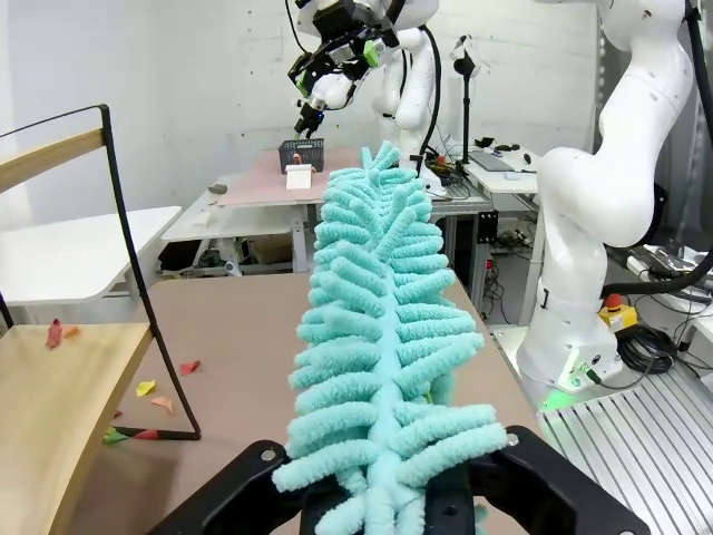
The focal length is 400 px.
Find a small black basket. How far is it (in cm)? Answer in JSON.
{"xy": [302, 153], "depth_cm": 173.3}
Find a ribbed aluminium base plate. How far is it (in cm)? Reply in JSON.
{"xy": [658, 446], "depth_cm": 49.3}
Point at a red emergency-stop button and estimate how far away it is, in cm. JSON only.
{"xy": [612, 304], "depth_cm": 71.2}
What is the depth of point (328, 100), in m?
1.541
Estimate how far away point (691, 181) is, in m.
2.086
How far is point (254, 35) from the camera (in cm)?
260.0
